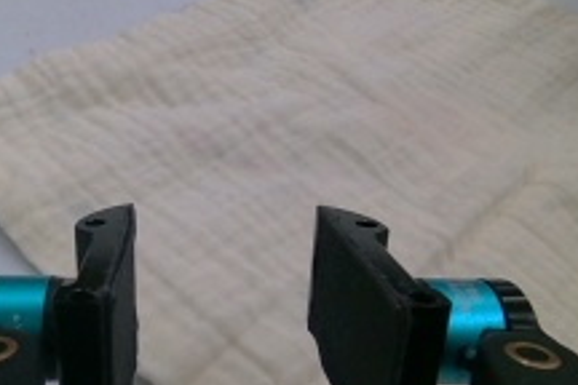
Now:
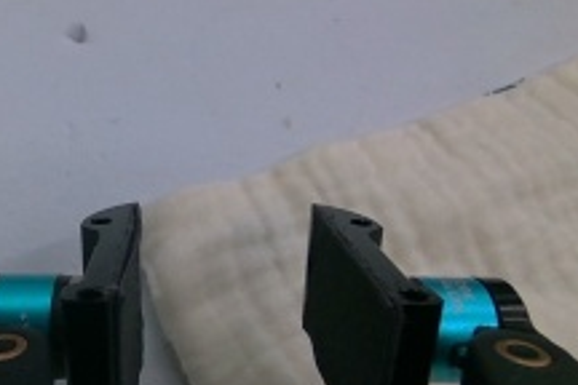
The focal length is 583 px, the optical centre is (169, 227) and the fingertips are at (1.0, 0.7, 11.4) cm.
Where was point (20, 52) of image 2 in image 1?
out of view
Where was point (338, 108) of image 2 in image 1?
[66, 38]
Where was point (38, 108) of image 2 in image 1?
out of view
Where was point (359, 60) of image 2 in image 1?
[83, 11]
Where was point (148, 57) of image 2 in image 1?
out of view
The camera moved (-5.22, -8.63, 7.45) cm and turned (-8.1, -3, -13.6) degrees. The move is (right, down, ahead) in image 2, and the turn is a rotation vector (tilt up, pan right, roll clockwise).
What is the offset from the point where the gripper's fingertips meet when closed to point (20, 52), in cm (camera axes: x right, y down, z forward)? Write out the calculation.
In image 1: out of view, so can't triangulate
Depth ≈ 14.6 cm
Right of the camera = (x - centre x) * depth / focal length = (20 - 169) * 14.6 / 583 = -3.7 cm
Down from the camera = (y - centre y) * depth / focal length = (52 - 227) * 14.6 / 583 = -4.4 cm
Offset = (right, down, depth) - fingertips = (-3.7, -4.4, 14.6) - (1.0, 0.7, 11.4) = (-4.7, -5.1, 3.2) cm
Between the fingers? no
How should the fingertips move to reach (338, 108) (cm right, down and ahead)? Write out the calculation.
In image 1: (66, 38)
Lens distortion: small
With the camera's turn undone = (66, 38) rotated by (8.1, 3, 13.6) degrees = (152, -73)
Shift in x = 152 - 338 = -186 px
Pixels from centre = 152 - 169 = -17 px
Depth = (focal length * move right - pixels from centre * move ahead) / shift = (583 * (-5.22) - (-17) * 7.45) / (-186) = (-3043.26 - (-126.65)) / (-186) = -2916.61 / (-186) = 15.7 cm
Right of the camera = (x - centre x) * depth / focal length = (338 - 169) * 15.7 / 583 = 4.6 cm
Down from the camera = (y - centre y) * depth / focal length = (108 - 227) * 15.7 / 583 = -3.2 cm
Offset = (right, down, depth) - fingertips = (4.6, -3.2, 15.7) - (1.0, 0.7, 11.4) = (3.6, -3.9, 4.3) cm
Between the fingers? no
